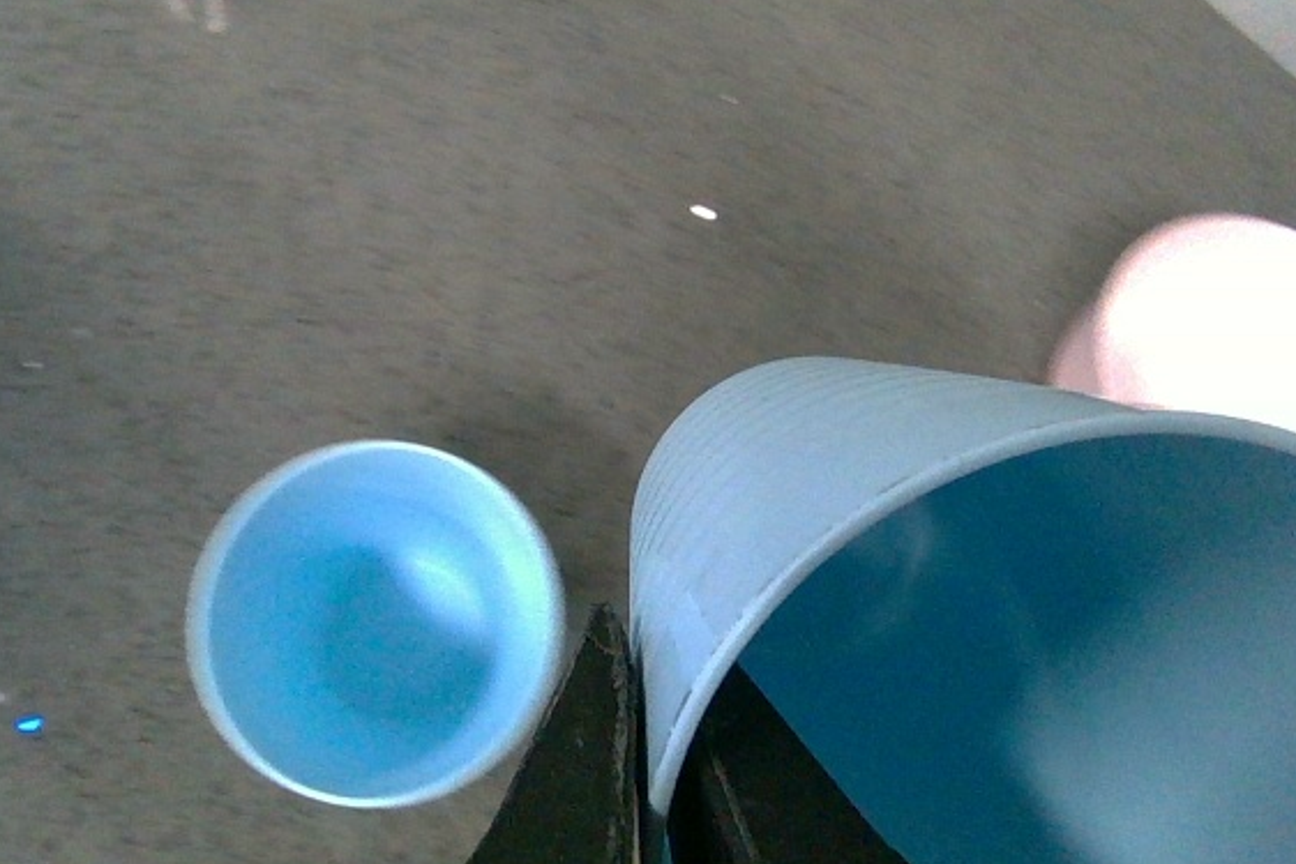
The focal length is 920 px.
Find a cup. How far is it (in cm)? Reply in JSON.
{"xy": [377, 616], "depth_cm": 26.8}
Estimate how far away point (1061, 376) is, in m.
0.317
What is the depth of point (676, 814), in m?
0.085
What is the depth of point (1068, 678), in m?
0.140
